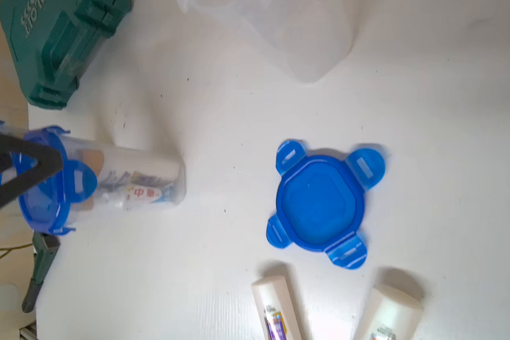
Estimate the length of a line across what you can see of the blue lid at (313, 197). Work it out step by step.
True size ≈ 8.2 cm
Edge pixels: (278, 190), (364, 209)
Size in the image = √((364 - 278)² + (209 - 190)²) = 88 px
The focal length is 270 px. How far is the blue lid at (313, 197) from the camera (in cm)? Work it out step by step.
Distance from the camera = focal length · true size / size in the image = 270 · 8.2 / 88 = 25.2 cm
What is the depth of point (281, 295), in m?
0.26
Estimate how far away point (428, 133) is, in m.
0.21
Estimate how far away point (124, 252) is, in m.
0.41
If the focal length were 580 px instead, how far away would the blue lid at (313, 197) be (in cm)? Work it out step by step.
Distance from the camera = focal length · true size / size in the image = 580 · 8.2 / 88 = 54.0 cm
